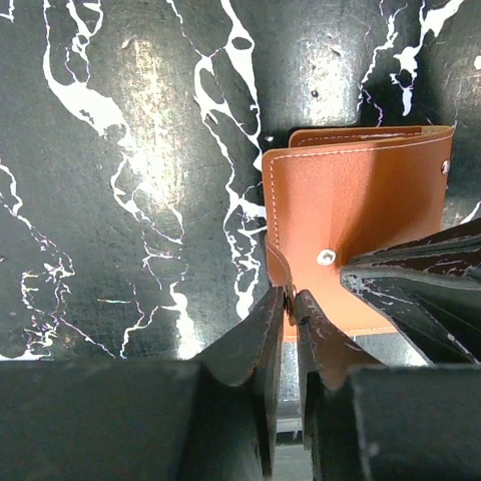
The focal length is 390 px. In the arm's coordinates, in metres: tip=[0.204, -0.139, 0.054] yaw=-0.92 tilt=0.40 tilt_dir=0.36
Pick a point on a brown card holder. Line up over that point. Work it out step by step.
Brown card holder: pixel (349, 192)
Where the gripper would land: (285, 277)
Offset right in the picture: about 0.028 m
Offset up in the picture: about 0.030 m
Picture right, in the arm's axes = (cos(yaw), sin(yaw)) = (cos(-0.92), sin(-0.92)) = (0.606, -0.796)
Picture up, in the arm's axes = (-sin(yaw), cos(yaw)) = (0.796, 0.606)
Move = offset right * picture right + offset up * picture up = 0.028 * (0.606, -0.796) + 0.030 * (0.796, 0.606) = (0.041, -0.004) m
New position = tip + move = (0.204, -0.139) + (0.041, -0.004) = (0.245, -0.143) m
Length of the move = sqrt(0.041^2 + (-0.004)^2) = 0.041 m
Lined up before moving (within 0.02 m)? 0.041 >= 0.02, so no
